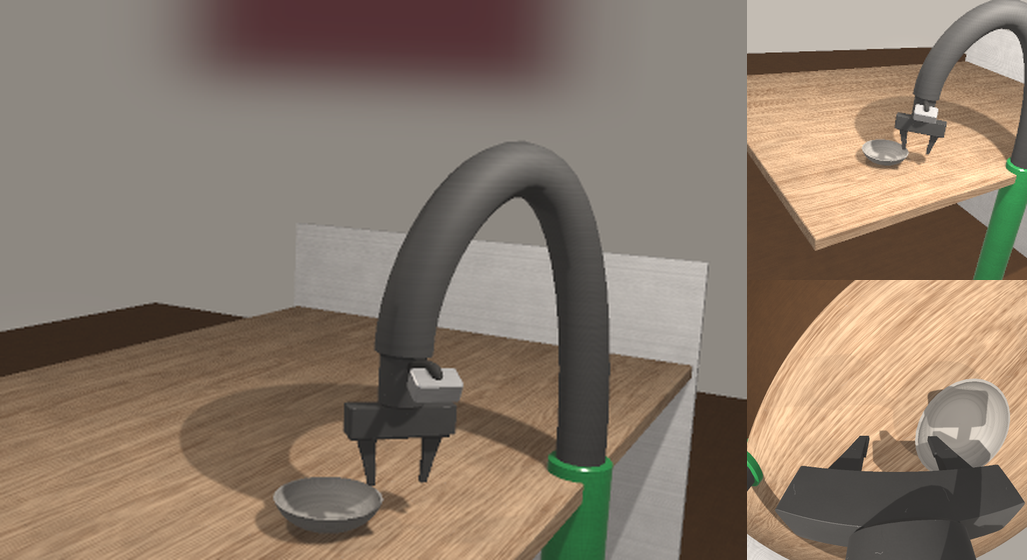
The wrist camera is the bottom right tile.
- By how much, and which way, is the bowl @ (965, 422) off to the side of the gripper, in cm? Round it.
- 9 cm right
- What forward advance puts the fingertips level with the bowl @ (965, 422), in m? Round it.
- 0.04 m
